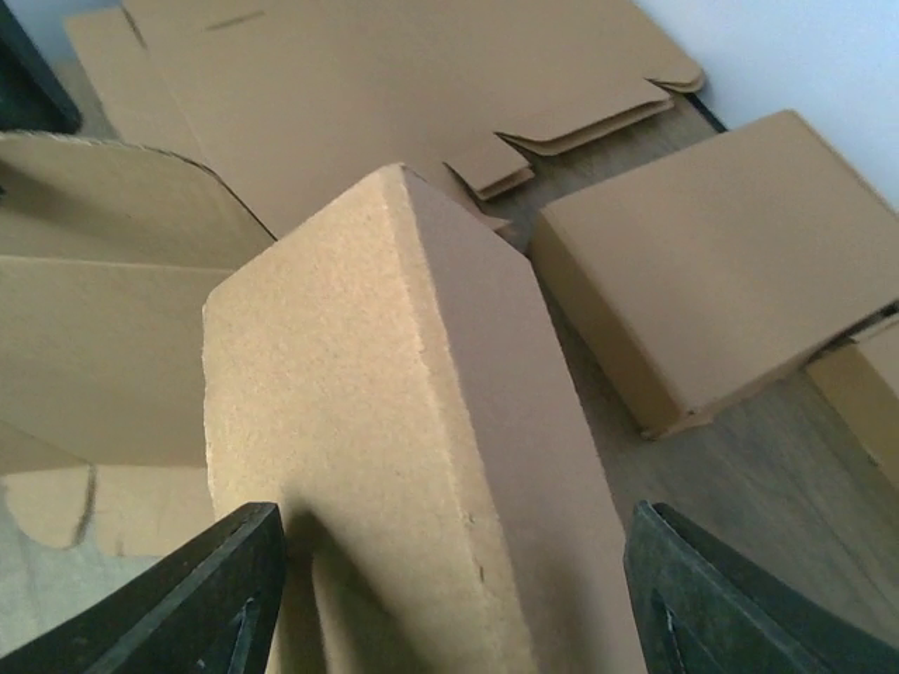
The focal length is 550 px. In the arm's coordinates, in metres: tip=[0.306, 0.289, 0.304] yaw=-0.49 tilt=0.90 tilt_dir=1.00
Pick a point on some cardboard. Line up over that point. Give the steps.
Cardboard: pixel (707, 267)
Where the gripper would land: (455, 534)
Offset right in the image: about 0.206 m
Offset up in the image: about 0.211 m
Image right, in the arm's axes = (cos(yaw), sin(yaw)) = (cos(-0.49), sin(-0.49)) = (0.882, -0.471)
Image up, in the arm's axes = (-sin(yaw), cos(yaw)) = (0.471, 0.882)
Move = offset right * image right + offset up * image up = 0.206 * (0.882, -0.471) + 0.211 * (0.471, 0.882) = (0.281, 0.089) m
New position = tip + move = (0.306, 0.289) + (0.281, 0.089) = (0.587, 0.378) m
Length of the move = sqrt(0.281^2 + 0.089^2) = 0.295 m
Lined up before the move (within 0.02 m)? 0.295 >= 0.02, so no
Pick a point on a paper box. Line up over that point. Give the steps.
Paper box: pixel (120, 235)
Where the gripper would land: (455, 534)
Offset right in the image: about -0.078 m
Offset up in the image: about 0.066 m
Image right, in the arm's axes = (cos(yaw), sin(yaw)) = (cos(-0.49), sin(-0.49)) = (0.882, -0.471)
Image up, in the arm's axes = (-sin(yaw), cos(yaw)) = (0.471, 0.882)
Move = offset right * image right + offset up * image up = -0.078 * (0.882, -0.471) + 0.066 * (0.471, 0.882) = (-0.038, 0.095) m
New position = tip + move = (0.306, 0.289) + (-0.038, 0.095) = (0.268, 0.384) m
Length of the move = sqrt((-0.038)^2 + 0.095^2) = 0.102 m
Lined up before the move (within 0.02 m)? 0.102 >= 0.02, so no
